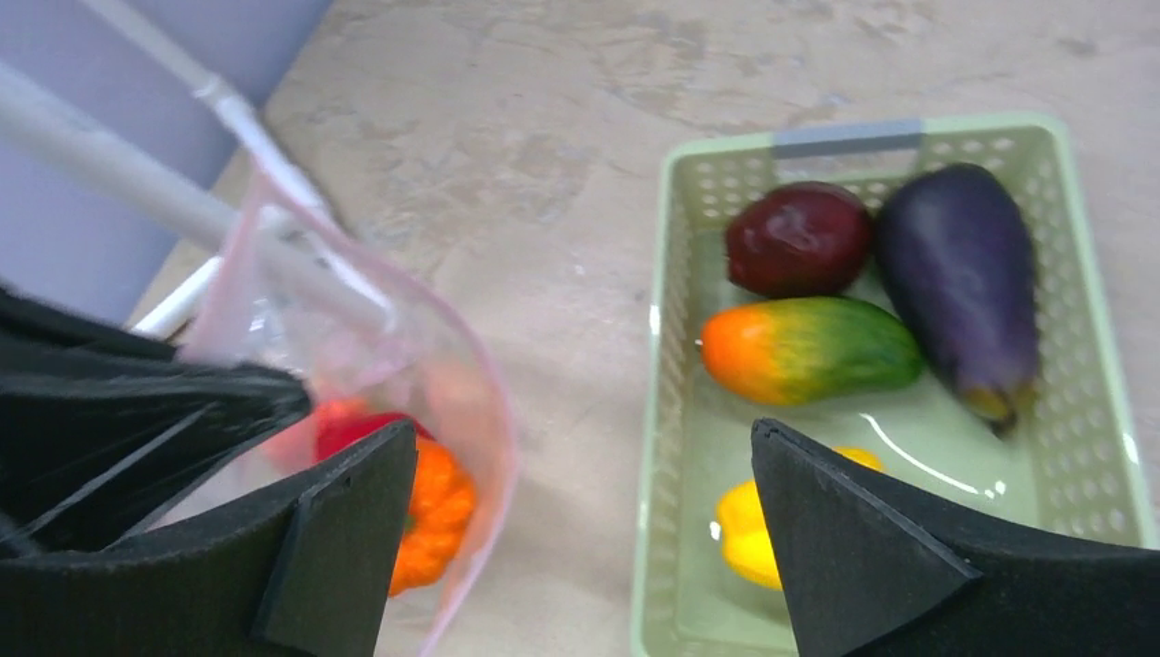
Sanity check: how long is the purple eggplant really?
13.6 cm
How wide is the dark red fruit at pixel 799,236, for grasping purposes?
8.1 cm
How distant is the purple eggplant at pixel 952,240 from the yellow pepper at pixel 747,548?
19.2 cm
